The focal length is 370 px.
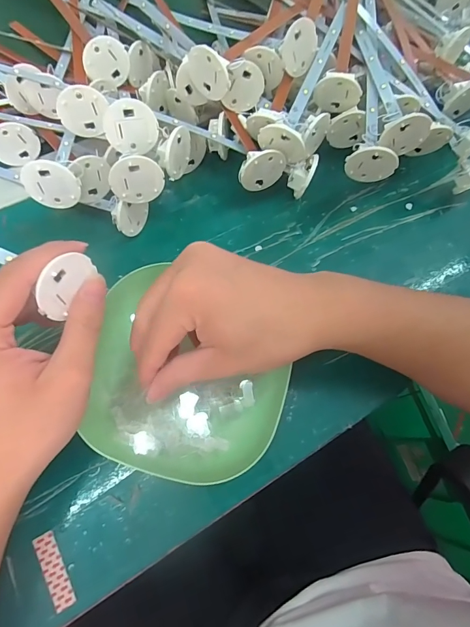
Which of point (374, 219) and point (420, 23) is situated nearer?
point (374, 219)

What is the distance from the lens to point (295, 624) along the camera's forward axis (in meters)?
0.351

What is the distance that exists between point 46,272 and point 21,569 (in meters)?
0.188

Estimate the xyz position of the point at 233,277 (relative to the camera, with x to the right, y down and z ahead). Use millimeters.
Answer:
(-1, -19, 196)

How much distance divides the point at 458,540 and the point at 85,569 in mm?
763

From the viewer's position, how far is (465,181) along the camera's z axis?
0.321m

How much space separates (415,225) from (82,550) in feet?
1.206

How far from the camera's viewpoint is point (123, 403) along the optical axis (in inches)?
10.46

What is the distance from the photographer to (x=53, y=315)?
0.659 ft

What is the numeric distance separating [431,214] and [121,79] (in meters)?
0.311

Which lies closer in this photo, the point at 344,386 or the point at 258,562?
the point at 344,386

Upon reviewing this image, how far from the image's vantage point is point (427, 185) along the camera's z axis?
35.4 cm

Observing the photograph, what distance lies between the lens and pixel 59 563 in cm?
23.2

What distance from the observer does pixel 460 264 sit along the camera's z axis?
0.325 metres

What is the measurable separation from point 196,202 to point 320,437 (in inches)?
8.87

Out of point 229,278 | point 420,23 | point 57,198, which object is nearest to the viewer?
point 229,278

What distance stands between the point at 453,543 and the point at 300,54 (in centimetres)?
87.3

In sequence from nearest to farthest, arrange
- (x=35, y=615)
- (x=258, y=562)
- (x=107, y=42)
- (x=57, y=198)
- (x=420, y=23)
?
(x=35, y=615) → (x=57, y=198) → (x=107, y=42) → (x=420, y=23) → (x=258, y=562)

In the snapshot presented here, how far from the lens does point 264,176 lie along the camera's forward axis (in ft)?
0.992

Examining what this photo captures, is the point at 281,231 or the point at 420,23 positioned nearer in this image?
the point at 281,231

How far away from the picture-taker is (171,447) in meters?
0.251

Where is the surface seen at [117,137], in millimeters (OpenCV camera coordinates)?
(-88, -131, 274)

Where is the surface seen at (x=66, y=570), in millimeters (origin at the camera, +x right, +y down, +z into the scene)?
(-106, 161, 231)
